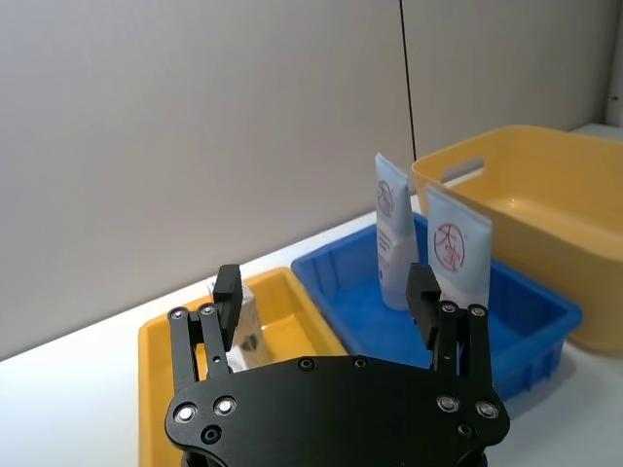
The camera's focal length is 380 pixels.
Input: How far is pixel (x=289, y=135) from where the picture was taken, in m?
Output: 0.528 m
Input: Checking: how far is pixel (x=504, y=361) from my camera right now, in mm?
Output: 291 mm
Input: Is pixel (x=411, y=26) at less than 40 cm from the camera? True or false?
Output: False
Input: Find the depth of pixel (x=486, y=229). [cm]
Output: 25.8 cm
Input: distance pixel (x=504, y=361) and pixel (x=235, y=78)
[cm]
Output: 41.2 cm
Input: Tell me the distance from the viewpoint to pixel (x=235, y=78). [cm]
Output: 46.3 cm
